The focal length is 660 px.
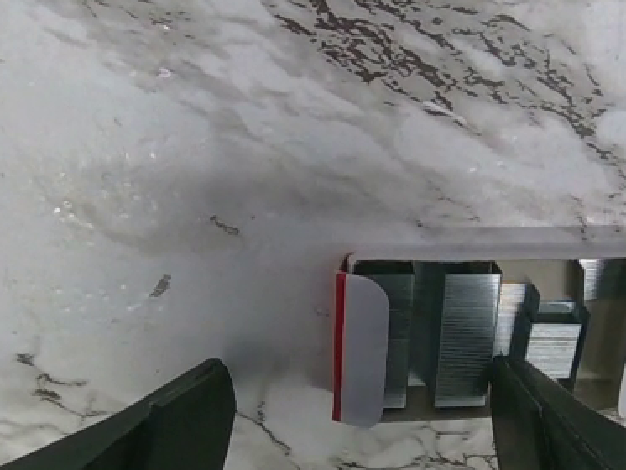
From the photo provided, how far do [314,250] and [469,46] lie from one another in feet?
0.170

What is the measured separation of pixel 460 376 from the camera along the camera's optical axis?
0.144 meters

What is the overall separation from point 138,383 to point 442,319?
71 millimetres

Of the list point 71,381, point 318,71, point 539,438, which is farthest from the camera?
point 71,381

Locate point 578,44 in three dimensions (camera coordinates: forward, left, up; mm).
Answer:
(126, -52, 37)

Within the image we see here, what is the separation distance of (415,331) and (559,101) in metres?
0.057

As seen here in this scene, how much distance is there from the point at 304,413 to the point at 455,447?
0.133ft

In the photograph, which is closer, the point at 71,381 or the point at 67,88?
the point at 67,88

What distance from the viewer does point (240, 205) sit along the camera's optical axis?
138mm

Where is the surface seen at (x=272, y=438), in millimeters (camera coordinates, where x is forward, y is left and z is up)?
(161, 10, -50)

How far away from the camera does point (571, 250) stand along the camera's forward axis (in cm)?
14.1

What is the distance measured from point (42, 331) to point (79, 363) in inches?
0.42

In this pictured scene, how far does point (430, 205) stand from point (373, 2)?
0.041 metres

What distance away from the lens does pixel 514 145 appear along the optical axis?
133 mm

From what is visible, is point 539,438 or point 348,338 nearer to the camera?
point 539,438

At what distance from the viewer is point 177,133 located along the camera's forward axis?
0.436 feet

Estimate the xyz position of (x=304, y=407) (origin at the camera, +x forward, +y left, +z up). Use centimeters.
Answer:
(15.8, 0.2, -4.2)

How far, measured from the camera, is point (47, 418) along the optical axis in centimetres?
15.8

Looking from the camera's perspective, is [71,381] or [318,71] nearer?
[318,71]

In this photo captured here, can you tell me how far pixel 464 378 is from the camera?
5.67 inches

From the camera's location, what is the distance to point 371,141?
0.133 metres

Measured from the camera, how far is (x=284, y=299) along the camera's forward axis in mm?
147

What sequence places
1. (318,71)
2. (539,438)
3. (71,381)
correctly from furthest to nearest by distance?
1. (71,381)
2. (318,71)
3. (539,438)
